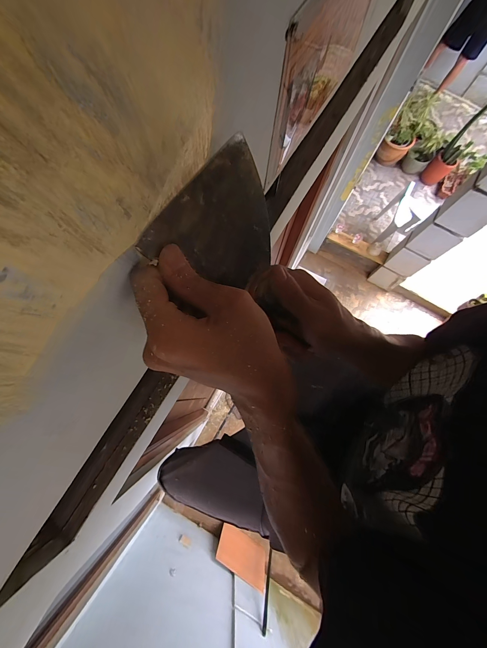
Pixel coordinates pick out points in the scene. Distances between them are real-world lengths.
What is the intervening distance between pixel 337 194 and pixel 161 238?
2.218 metres

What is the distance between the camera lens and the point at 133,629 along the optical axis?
1.163m

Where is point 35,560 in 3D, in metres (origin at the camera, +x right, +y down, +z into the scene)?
(-0.247, 0.281, 0.324)

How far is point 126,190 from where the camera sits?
13.0 centimetres

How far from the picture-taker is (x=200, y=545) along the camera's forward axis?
6.251 ft

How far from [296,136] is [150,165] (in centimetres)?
30.8

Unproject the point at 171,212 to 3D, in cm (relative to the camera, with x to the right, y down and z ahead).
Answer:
(-4.3, -6.7, 16.3)

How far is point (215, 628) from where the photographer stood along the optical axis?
4.444 feet

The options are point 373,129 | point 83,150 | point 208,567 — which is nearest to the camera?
point 83,150

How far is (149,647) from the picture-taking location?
3.704 feet

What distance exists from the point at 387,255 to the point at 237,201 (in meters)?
2.740

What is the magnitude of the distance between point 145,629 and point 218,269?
5.755 feet

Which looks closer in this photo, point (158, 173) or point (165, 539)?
point (158, 173)

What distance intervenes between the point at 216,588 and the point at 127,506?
75.9cm

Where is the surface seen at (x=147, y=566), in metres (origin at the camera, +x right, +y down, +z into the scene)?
(-0.536, 1.355, 1.518)

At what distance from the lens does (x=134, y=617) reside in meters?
1.215

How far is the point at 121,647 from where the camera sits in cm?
107.0

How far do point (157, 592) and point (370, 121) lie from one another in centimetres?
274.6

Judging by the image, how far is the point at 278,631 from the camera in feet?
4.948

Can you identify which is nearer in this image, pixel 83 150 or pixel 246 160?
pixel 83 150

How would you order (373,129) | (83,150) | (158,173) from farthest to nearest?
(373,129) → (158,173) → (83,150)

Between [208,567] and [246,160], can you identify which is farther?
[208,567]

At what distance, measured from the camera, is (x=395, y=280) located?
2563 millimetres
